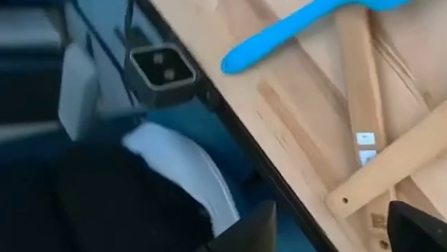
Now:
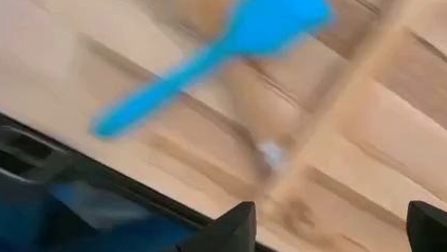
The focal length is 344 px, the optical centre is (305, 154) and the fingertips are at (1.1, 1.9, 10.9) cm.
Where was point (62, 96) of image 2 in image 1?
[211, 26]
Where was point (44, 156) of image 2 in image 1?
[185, 76]
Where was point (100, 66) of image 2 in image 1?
[241, 2]
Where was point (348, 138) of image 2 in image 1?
out of view
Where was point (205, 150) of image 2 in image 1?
[303, 114]
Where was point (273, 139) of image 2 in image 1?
[374, 131]
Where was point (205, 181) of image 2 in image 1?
[297, 149]
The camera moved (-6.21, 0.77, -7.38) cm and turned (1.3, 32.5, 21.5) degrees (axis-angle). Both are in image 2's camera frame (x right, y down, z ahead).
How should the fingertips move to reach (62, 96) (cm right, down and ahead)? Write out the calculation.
Match in image 1: (211, 26)
Lens distortion: small
With the camera's turn undone = (211, 26) rotated by (-1.3, -32.5, -21.5) degrees = (-139, 87)
Disparity in x = -139 - 62 = -201 px
Pixels from centre = -139 - 305 = -444 px
Depth = (focal length × move right - pixels from centre × move ahead) / disparity = (344 × (-6.21) - (-444) × (-7.38)) / (-201) = (-2136.24 - 3276.72) / (-201) = -5412.96 / (-201) = 26.9 cm
Right of the camera ≈ -19.2 cm
Down from the camera ≈ -4.6 cm
Offset = (right, down, depth) - fingertips = (-19.2, -4.6, 26.9) - (1.1, 1.9, 10.9) = (-20.3, -6.5, 16.0) cm
Between the fingers? no
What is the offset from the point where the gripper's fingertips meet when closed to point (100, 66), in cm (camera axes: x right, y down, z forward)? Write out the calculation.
Match in image 1: (241, 2)
Lens distortion: small
With the camera's turn undone = (241, 2) rotated by (-1.3, -32.5, -21.5) degrees = (-92, 45)
Disparity in x = -92 - 100 = -192 px
Pixels from centre = -92 - 305 = -397 px
Depth = (focal length × move right - pixels from centre × move ahead) / disparity = (344 × (-6.21) - (-397) × (-7.38)) / (-192) = (-2136.24 - 2929.86) / (-192) = -5066.1 / (-192) = 26.4 cm
Right of the camera ≈ -15.9 cm
Down from the camera ≈ -6.8 cm
Offset = (right, down, depth) - fingertips = (-15.9, -6.8, 26.4) - (1.1, 1.9, 10.9) = (-17.0, -8.7, 15.5) cm
Between the fingers? no
